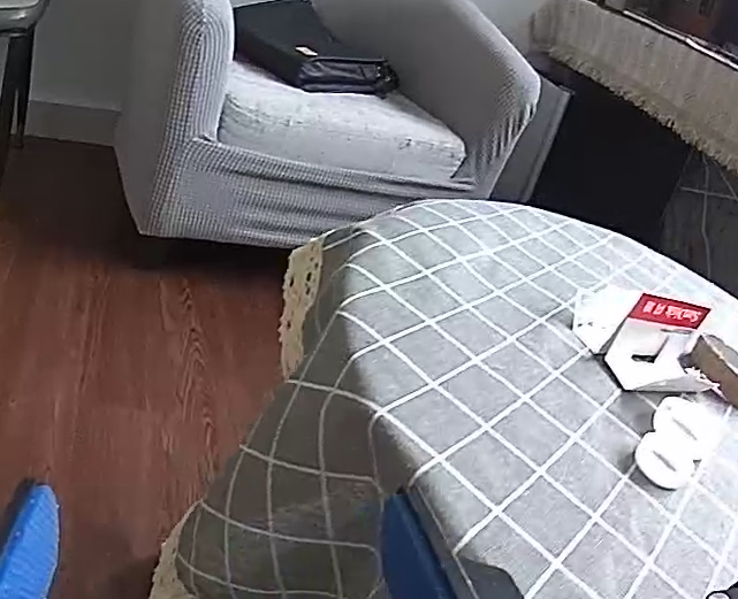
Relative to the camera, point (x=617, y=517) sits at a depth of 291 mm.
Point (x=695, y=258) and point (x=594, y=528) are 1759 mm apart.
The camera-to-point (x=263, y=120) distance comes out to 1125 mm.
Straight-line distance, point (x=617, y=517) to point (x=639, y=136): 1688 mm.
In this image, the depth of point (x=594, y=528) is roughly 281 mm.
